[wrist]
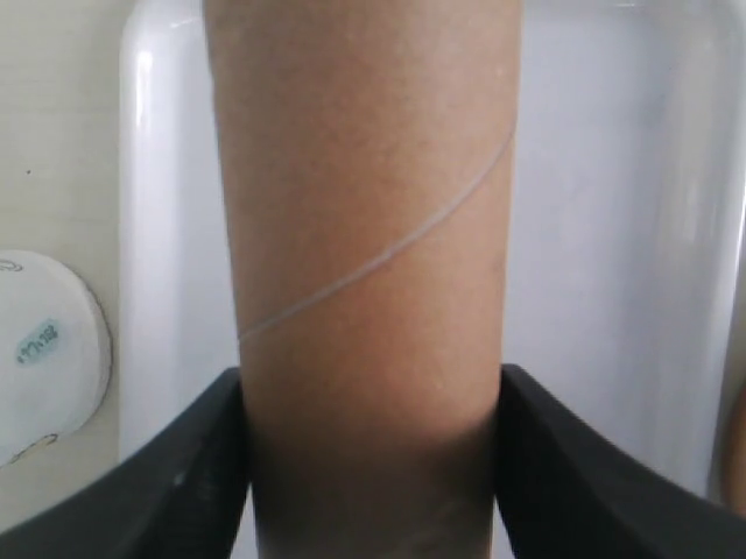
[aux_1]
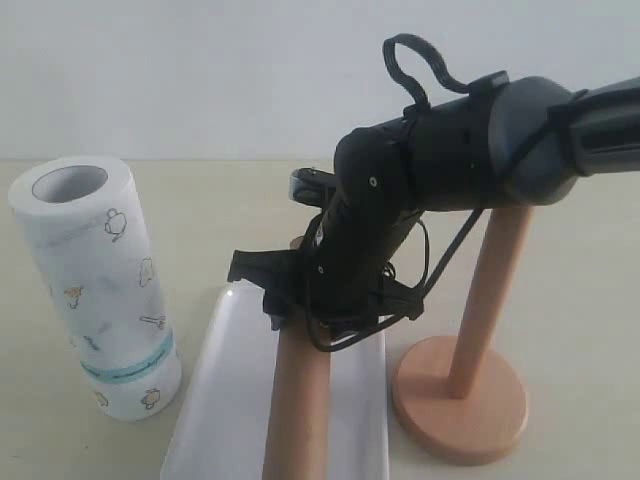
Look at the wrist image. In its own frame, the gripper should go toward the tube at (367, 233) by 0 mm to the left and 47 mm up.
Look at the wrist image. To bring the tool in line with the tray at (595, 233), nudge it right.
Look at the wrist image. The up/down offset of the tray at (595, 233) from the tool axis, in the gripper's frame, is 19 mm up.
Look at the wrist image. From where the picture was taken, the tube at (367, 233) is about 80 mm away.
